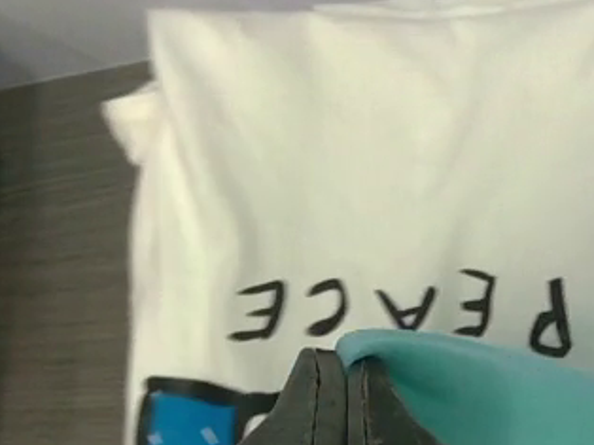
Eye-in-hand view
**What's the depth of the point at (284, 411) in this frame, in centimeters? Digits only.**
10.5

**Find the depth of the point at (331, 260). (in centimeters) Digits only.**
29.2

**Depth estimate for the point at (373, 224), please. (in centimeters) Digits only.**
28.9

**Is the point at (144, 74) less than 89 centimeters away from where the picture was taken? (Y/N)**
Y.

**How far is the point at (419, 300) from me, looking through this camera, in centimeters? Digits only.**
27.3

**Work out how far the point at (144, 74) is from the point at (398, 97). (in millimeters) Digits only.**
171

